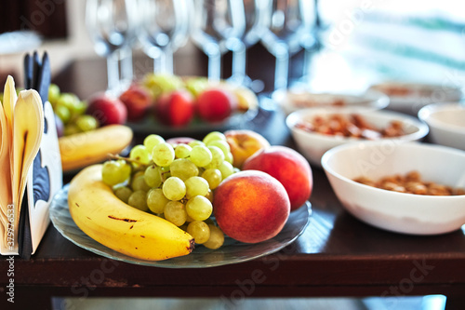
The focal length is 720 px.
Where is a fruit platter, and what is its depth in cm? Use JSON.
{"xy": [188, 202], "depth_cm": 67.6}
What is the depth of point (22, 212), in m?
0.684
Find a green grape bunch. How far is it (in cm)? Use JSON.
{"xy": [175, 181], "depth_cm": 67.0}
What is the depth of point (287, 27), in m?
1.303
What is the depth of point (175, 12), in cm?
129.7
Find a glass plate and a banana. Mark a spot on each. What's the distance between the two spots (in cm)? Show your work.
Glass plate: pixel (192, 259), depth ≈ 66.4 cm
Banana: pixel (122, 221), depth ≈ 66.8 cm
Difference in the image plane ≈ 7.4 cm
Depth difference = 66.8 - 66.4 = 0.4 cm
Distance = √(difference in the image plane² + depth difference²) = √(7.4² + 0.4²) = 7.4 cm
